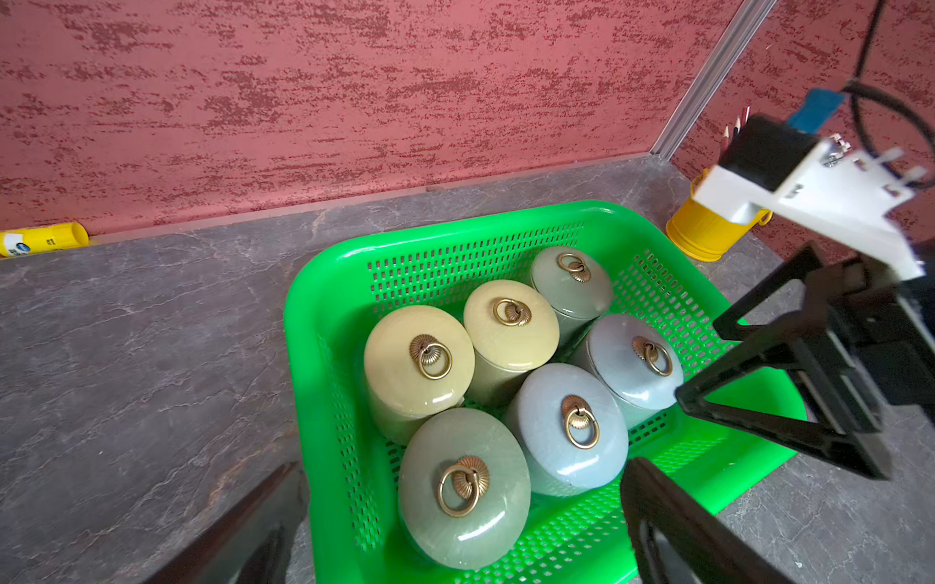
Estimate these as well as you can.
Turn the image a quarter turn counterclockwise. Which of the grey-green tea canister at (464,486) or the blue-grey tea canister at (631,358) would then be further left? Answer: The blue-grey tea canister.
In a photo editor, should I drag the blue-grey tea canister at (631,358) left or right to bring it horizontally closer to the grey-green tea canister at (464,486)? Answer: Left.
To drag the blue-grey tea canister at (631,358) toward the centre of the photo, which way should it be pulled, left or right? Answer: Left.
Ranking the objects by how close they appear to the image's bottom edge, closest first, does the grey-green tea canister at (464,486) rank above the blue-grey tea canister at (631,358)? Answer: Yes.
